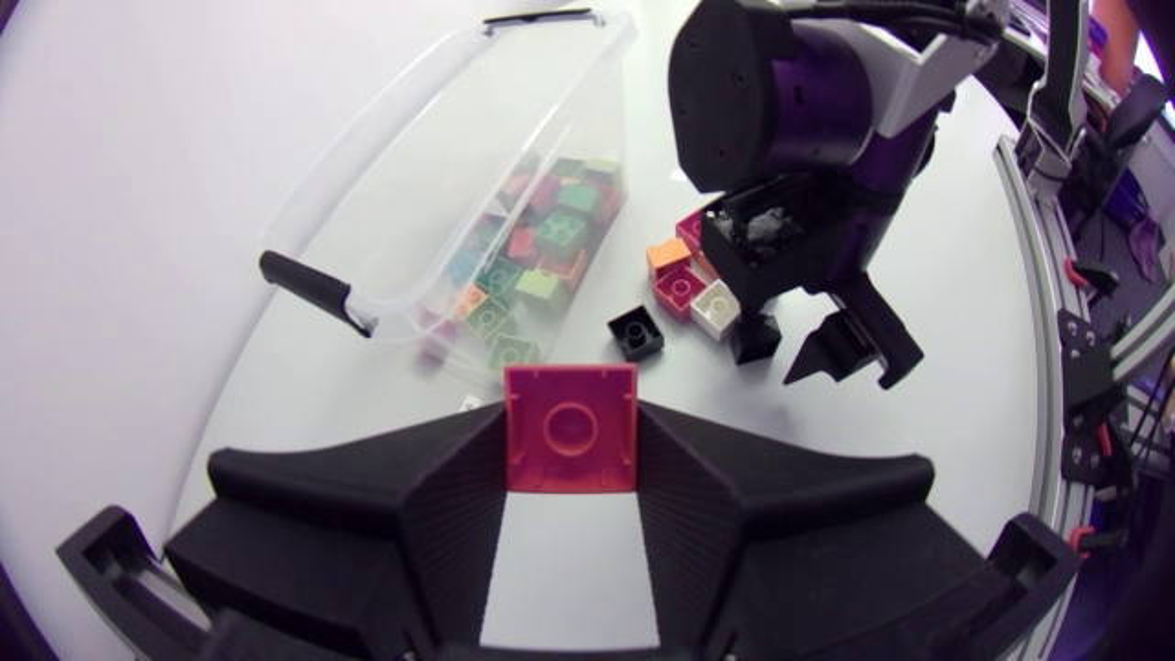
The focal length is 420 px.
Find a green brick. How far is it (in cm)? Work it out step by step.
Pixel: (564, 230)
Edges: (554, 256), (569, 214)
Span in the image = √((569 − 554)² + (256 − 214)²) = 45 px
Real span ≈ 3.1 cm
Distance = focal length × real span ÷ span in the image = 420 × 3.1 ÷ 45 = 28.9 cm
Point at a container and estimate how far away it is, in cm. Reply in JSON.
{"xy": [443, 221], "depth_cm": 37.9}
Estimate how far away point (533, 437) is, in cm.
9.6
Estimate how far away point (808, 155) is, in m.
0.123
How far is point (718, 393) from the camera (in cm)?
28.2
